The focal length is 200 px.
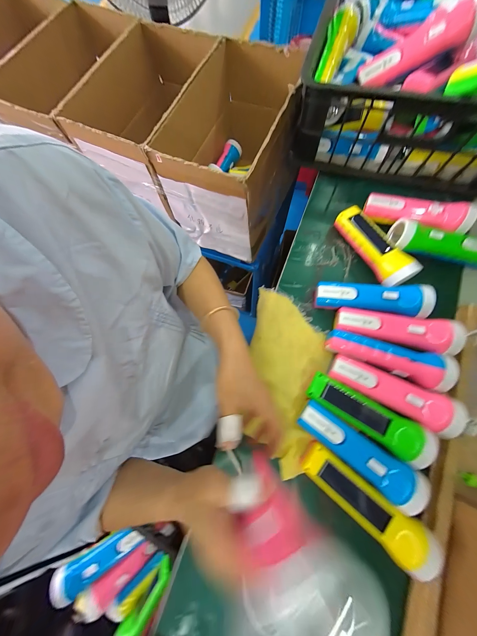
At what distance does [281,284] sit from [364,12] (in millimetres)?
570

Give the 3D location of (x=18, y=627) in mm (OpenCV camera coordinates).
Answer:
(-432, 608, 396)

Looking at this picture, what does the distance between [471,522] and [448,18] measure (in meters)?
0.71

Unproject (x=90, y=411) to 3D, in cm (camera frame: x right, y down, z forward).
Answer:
(-11.8, 7.4, 16.1)

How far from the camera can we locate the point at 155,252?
0.22 m

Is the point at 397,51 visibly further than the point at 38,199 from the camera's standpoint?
Yes

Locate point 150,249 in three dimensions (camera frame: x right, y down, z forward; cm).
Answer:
(-9.2, -7.1, 21.1)

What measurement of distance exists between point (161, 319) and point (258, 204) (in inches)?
13.22

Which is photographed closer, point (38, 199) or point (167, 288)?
point (38, 199)

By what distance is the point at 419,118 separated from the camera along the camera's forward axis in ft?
1.02

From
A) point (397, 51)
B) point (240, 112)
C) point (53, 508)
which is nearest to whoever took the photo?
point (53, 508)

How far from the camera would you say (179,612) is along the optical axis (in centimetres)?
27.7

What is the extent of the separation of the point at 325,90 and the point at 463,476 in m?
0.60

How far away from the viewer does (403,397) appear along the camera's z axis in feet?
0.91

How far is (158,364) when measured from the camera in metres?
0.26

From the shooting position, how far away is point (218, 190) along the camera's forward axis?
1.242 feet

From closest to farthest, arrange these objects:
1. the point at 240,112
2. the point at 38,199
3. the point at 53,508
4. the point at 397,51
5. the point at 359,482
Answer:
the point at 38,199 < the point at 53,508 < the point at 359,482 < the point at 397,51 < the point at 240,112

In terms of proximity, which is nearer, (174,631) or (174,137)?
(174,631)

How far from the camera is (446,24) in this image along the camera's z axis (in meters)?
0.31

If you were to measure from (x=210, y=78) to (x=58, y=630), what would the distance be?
1.15 metres

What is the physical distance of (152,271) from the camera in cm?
21.5

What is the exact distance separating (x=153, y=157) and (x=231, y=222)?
183 mm

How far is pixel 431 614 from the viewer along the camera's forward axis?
252 millimetres
